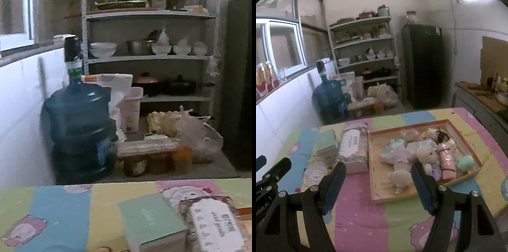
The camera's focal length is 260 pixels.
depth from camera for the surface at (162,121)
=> Approximately 1.36m
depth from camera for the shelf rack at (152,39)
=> Approximately 2.00m
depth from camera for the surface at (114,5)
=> Approximately 1.76m
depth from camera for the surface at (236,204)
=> Approximately 0.42m
